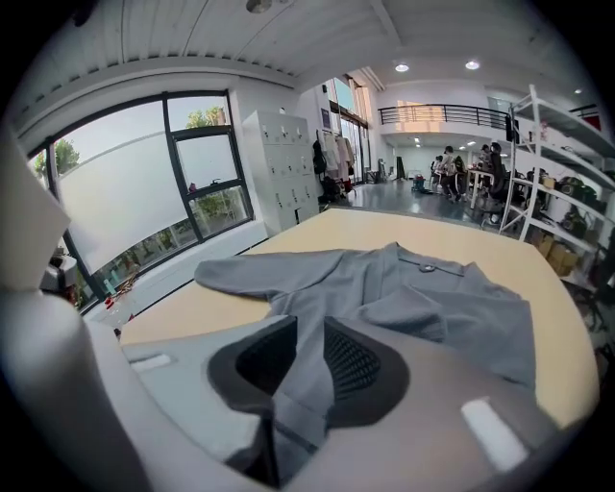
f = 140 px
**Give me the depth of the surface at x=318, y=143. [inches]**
96.3 in.

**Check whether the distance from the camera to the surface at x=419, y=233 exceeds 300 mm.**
Yep.

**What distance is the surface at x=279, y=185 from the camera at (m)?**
1.806 m.

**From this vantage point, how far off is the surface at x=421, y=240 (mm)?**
373 mm.

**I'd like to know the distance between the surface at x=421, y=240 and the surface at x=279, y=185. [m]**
1.796 m.

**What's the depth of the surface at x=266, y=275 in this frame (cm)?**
32.7 cm.

